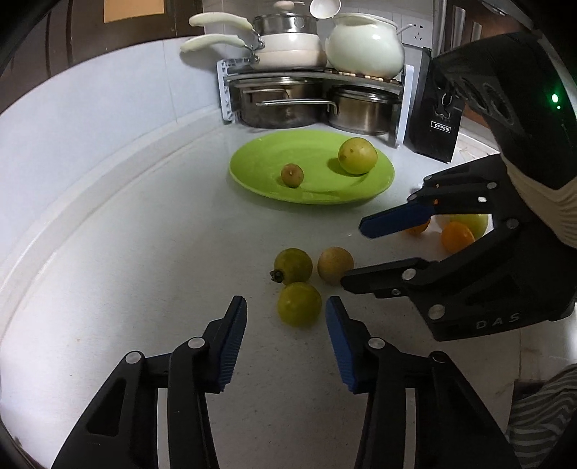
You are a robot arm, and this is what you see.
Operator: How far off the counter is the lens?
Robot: 14.5 centimeters
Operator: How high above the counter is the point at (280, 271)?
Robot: 1.9 centimeters
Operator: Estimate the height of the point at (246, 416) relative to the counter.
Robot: 0.0 centimeters
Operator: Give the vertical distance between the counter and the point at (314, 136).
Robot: 1.7 centimeters
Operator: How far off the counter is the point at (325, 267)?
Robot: 1.9 centimeters
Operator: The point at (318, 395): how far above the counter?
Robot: 0.0 centimeters
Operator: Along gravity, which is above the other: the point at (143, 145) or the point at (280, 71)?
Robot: The point at (280, 71)
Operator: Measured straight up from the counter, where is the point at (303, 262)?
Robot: 1.9 centimeters
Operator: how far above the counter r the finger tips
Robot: 2.6 centimeters
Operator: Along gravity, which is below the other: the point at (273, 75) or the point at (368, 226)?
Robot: The point at (368, 226)
